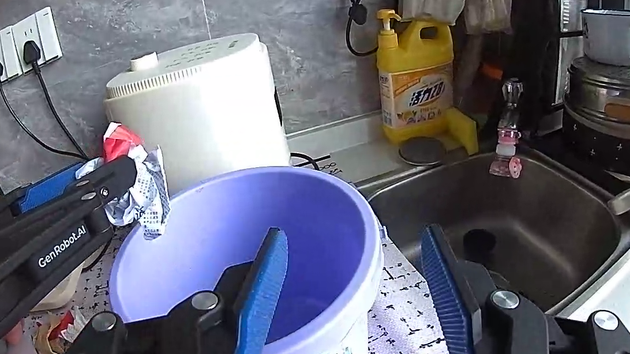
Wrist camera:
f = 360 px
Sorting the image centre and the yellow detergent bottle at pixel (415, 62) by x ascending, which comes first, the centre or the object? Answer: the centre
In a left-right mirrored copy of the photo, which side of the yellow detergent bottle at pixel (415, 62) is the white air fryer at pixel (200, 101) on, left or right? Answer: right
